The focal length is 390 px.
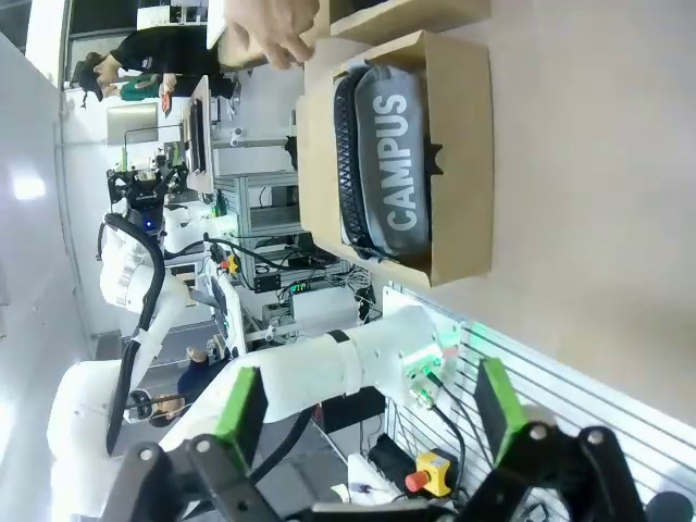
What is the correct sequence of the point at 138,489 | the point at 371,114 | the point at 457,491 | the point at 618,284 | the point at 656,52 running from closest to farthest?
1. the point at 138,489
2. the point at 656,52
3. the point at 618,284
4. the point at 371,114
5. the point at 457,491

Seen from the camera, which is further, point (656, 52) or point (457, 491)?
point (457, 491)

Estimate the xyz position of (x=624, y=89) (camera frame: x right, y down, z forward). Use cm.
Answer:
(22.0, -14.2, 23.3)

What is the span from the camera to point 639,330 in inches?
10.25

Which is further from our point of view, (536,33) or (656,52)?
(536,33)

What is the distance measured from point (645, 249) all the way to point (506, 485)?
0.271 m

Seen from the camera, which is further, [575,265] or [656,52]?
[575,265]

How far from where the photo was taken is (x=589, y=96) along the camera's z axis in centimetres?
26.0

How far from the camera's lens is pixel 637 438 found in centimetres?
37.0

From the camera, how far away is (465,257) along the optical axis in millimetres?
365

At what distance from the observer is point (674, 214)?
0.222 meters

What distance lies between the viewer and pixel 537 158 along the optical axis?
316 mm

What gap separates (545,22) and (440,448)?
0.699m

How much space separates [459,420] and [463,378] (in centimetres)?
8.7

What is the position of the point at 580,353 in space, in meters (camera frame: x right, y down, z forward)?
(0.215, 0.079, 0.312)

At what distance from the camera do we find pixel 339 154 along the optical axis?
0.361 m

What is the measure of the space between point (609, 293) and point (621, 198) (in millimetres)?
81

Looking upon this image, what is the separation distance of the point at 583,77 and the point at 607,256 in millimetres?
152

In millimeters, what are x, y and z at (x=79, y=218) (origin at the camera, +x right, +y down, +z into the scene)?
(-3370, -628, 4088)

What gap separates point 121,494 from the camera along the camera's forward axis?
0.243 ft

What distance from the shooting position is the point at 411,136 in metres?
0.348

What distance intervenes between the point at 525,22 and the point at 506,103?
84 mm

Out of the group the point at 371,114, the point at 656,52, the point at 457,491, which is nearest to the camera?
the point at 656,52
